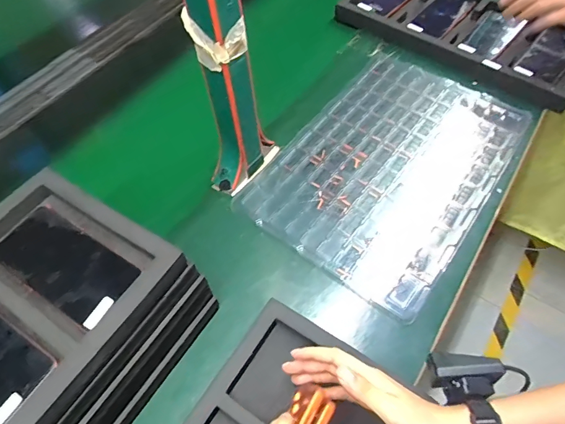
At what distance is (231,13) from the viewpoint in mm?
440

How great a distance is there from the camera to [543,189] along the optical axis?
1060 millimetres

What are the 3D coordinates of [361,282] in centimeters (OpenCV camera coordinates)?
(10.6, 9.4, 53.6)

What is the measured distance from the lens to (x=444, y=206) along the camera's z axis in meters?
0.592

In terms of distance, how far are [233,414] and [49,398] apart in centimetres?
18.3

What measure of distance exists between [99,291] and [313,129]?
1.436 ft

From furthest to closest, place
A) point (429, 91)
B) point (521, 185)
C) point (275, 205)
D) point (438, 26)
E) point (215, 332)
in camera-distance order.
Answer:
point (521, 185) → point (438, 26) → point (429, 91) → point (275, 205) → point (215, 332)

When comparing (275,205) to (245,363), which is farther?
(275,205)

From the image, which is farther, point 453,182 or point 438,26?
point 438,26

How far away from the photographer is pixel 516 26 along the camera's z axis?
0.802 metres

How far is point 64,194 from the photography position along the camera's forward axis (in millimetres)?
456

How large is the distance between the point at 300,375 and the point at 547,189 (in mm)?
946

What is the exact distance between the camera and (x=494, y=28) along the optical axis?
33.64 inches

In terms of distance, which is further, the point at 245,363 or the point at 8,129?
the point at 8,129

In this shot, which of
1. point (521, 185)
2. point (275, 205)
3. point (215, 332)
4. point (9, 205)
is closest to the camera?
point (9, 205)

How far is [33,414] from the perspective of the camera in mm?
339

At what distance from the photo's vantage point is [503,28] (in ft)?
2.740

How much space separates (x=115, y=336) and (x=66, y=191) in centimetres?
18.2

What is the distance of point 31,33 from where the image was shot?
5.384 feet

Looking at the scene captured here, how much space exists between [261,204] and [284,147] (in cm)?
12.3

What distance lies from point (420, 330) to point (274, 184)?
298mm

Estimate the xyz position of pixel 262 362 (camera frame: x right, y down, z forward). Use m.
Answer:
(-0.025, 0.187, 0.497)

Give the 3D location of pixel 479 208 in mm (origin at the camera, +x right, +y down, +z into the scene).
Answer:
(292, -5, 591)
